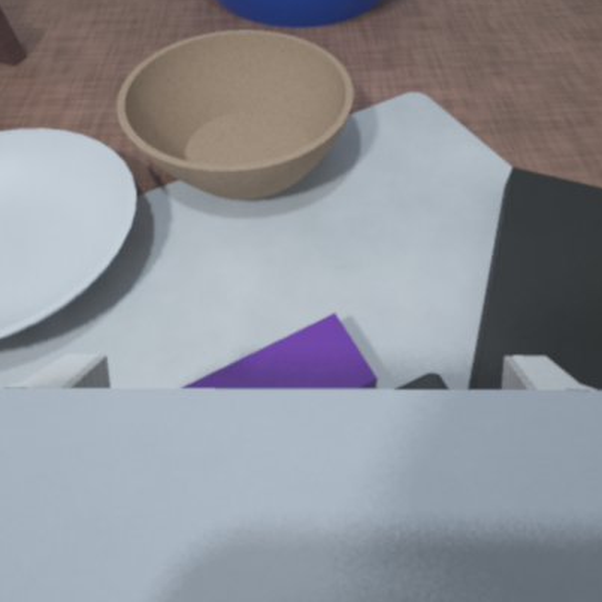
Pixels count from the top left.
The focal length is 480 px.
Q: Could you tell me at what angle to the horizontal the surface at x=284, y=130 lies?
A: about 0 degrees
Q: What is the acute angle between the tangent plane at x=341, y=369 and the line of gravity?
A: about 90 degrees
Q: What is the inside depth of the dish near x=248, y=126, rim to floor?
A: about 0.04 m
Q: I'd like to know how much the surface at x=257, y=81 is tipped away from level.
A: about 59 degrees
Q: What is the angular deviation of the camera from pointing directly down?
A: about 31 degrees
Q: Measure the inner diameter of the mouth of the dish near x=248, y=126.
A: about 0.11 m
